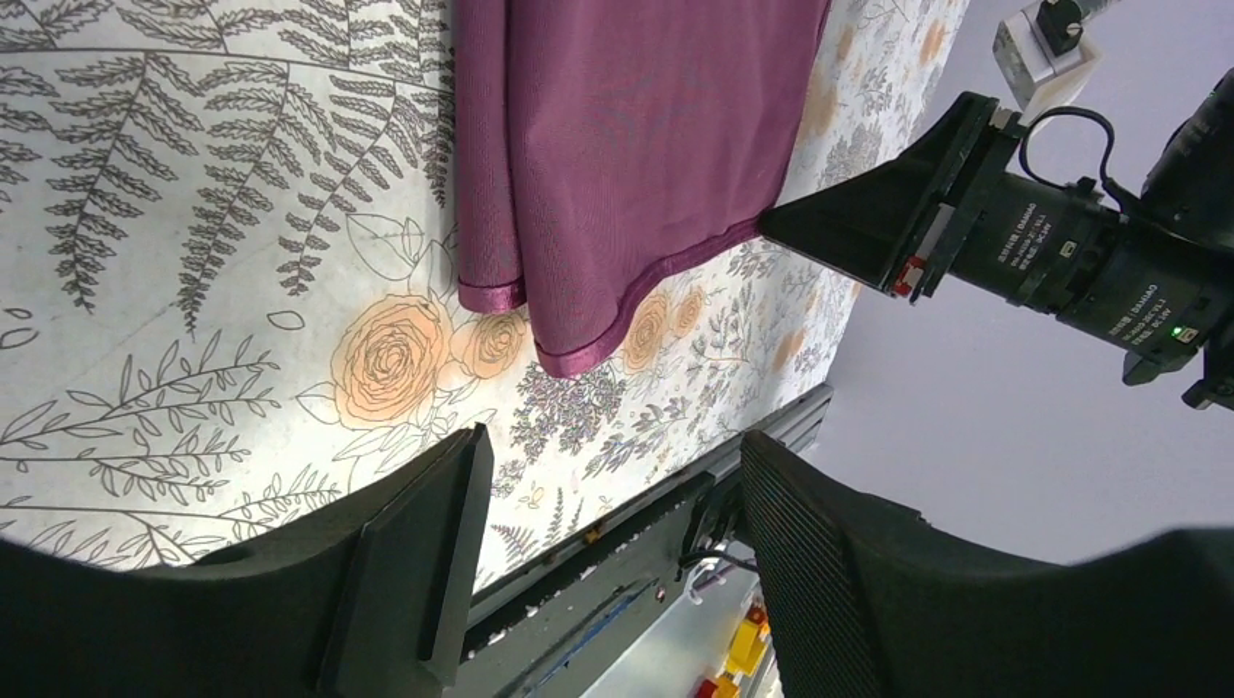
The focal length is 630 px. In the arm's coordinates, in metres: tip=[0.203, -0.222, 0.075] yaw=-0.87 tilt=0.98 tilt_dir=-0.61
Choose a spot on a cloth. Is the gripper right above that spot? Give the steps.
Cloth: pixel (632, 98)
Where the gripper would land: (420, 338)
Gap right in the image ≈ 0.102 m
Gap up in the image ≈ 0.045 m
Image right, in the arm's axes = (cos(yaw), sin(yaw)) = (cos(-0.87), sin(-0.87)) = (0.645, -0.764)
Image up, in the arm's axes = (-sin(yaw), cos(yaw)) = (0.764, 0.645)
Move = gap right × image right + gap up × image up = 0.102 × (0.645, -0.764) + 0.045 × (0.764, 0.645) = (0.100, -0.049) m
New position = tip + move = (0.203, -0.222) + (0.100, -0.049) = (0.303, -0.271) m
Distance to move = √(0.100² + (-0.049)²) = 0.111 m
Lined up (within 0.02 m)? 0.111 ≥ 0.02, so no
